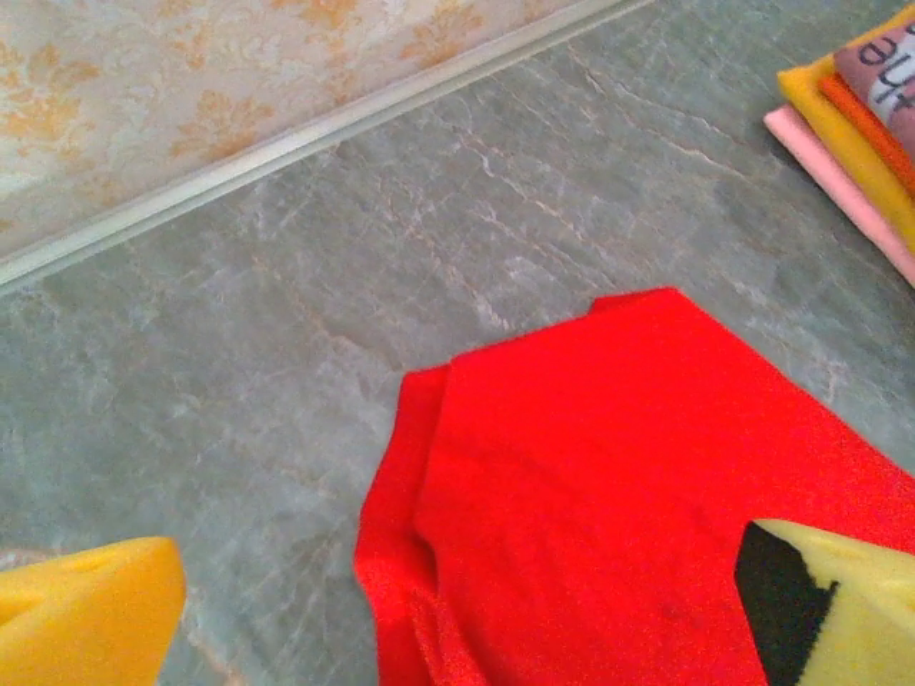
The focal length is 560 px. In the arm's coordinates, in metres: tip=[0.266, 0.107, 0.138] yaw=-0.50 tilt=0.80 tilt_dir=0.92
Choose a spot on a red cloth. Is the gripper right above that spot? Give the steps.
Red cloth: pixel (576, 472)
Where the gripper would land: (413, 546)
Offset right in the picture ≈ 0.065 m
Offset up in the picture ≈ 0.027 m
Picture right, in the arm's axes = (cos(yaw), sin(yaw)) = (cos(-0.50), sin(-0.50)) = (0.878, -0.479)
Picture up, in the arm's axes = (-sin(yaw), cos(yaw)) = (0.479, 0.878)
Move = offset right × picture right + offset up × picture up = 0.065 × (0.878, -0.479) + 0.027 × (0.479, 0.878) = (0.070, -0.007) m
Goal = tip + move = (0.266, 0.107) + (0.070, -0.007) = (0.336, 0.100) m
Length of the move = √(0.070² + (-0.007)²) = 0.070 m
Lined up (within 0.02 m)? 0.070 ≥ 0.02, so no
